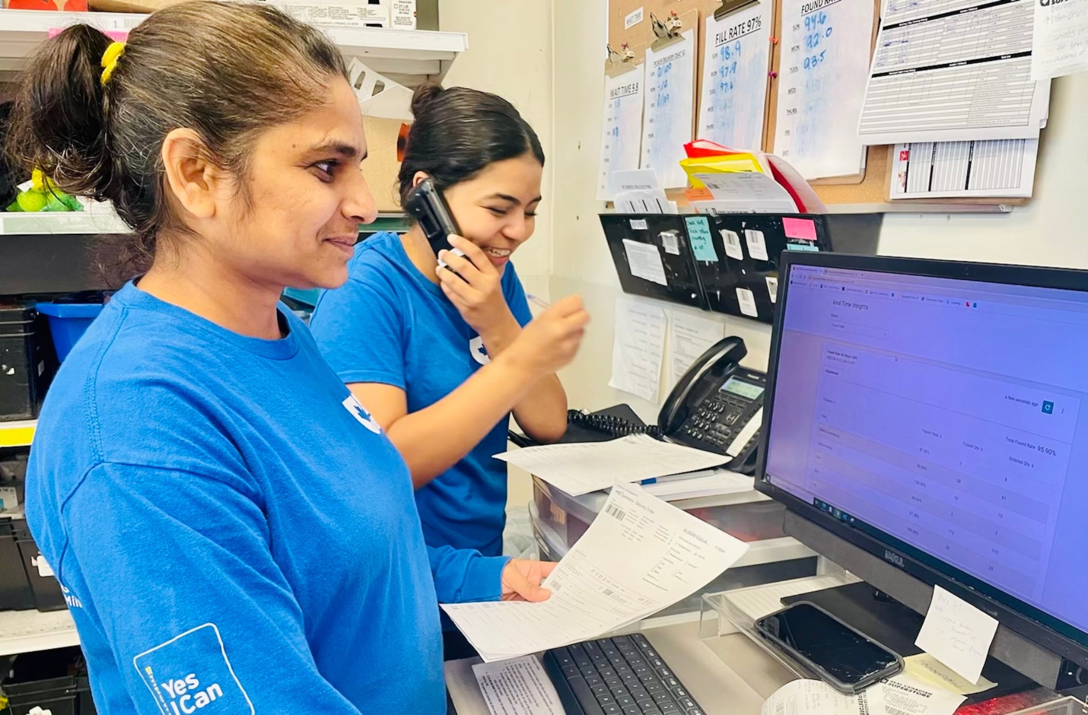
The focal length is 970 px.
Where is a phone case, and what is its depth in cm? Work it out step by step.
Position in the image: (819, 669)
Edges: (755, 622), (889, 677)
Apparent span = √((889 - 755)² + (677 - 622)²) = 145 px
Physical span ≈ 14.6 cm
Depth = focal length · physical span / apparent span = 970 · 14.6 / 145 = 97.7 cm
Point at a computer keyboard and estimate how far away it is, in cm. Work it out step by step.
Position in the image: (617, 679)
Edges: (544, 664), (702, 708)
Apparent span = √((702 - 544)² + (708 - 664)²) = 164 px
Physical span ≈ 17.5 cm
Depth = focal length · physical span / apparent span = 970 · 17.5 / 164 = 103.5 cm
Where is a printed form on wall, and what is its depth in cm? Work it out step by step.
Position in the image: (669, 109)
Edges: (663, 187), (684, 33)
Apparent span = √((684 - 663)² + (187 - 33)²) = 155 px
Physical span ≈ 27.7 cm
Depth = focal length · physical span / apparent span = 970 · 27.7 / 155 = 173.3 cm
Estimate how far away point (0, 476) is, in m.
1.799
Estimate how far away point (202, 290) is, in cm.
85.2
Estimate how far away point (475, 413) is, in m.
1.160
